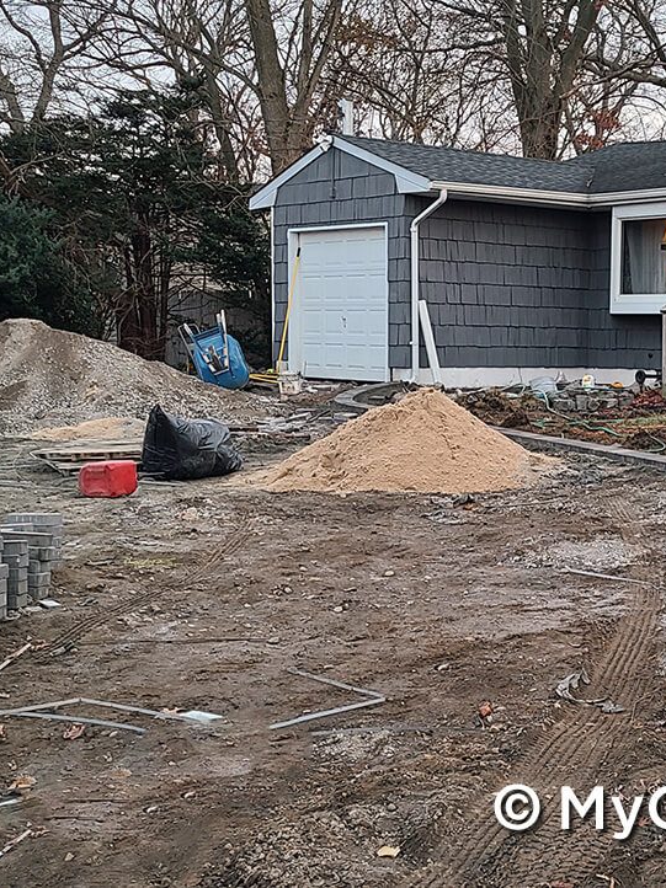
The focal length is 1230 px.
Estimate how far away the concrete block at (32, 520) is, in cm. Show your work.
Endpoints: (2, 520), (62, 521)
True size ≈ 29.4 cm
Size in the image = √((62 - 2)² + (521 - 520)²) = 60 px
Distance from the camera = focal length × true size / size in the image = 1230 × 29.4 / 60 = 602.7 cm
